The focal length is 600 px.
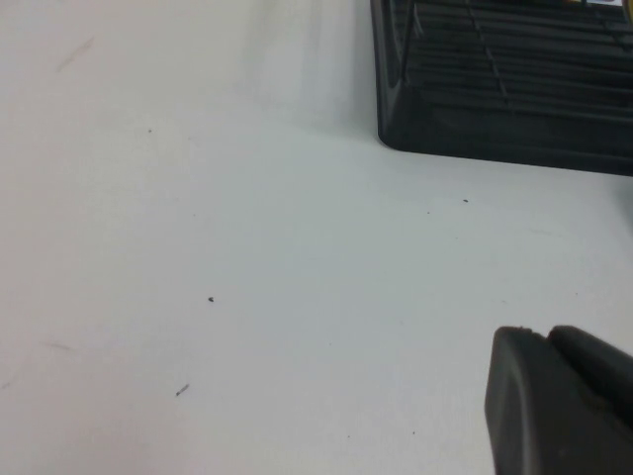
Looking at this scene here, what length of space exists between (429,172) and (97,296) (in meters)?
0.209

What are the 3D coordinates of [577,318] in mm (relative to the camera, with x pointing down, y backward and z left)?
(37, -298, -127)

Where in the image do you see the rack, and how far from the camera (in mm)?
[495, 100], 390 mm

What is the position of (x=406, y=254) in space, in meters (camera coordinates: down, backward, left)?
(0.006, -0.327, -0.047)

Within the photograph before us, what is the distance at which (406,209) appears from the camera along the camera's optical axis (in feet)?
1.161

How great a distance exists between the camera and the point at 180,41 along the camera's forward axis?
19.35 inches

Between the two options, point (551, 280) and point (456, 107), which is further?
point (456, 107)

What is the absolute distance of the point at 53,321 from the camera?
0.954ft

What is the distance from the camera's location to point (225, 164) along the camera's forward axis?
14.89 inches

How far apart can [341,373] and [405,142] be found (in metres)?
0.179

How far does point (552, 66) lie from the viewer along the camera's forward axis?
44.9 centimetres

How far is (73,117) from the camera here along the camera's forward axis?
412 mm

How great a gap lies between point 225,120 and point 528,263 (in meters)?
0.220

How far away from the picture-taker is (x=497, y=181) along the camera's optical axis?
1.233 ft

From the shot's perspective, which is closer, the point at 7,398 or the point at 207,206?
the point at 7,398

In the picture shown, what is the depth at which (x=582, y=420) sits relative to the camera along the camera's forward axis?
8.2 cm

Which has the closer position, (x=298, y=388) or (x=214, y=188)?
(x=298, y=388)

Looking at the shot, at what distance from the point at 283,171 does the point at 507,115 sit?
0.474 feet
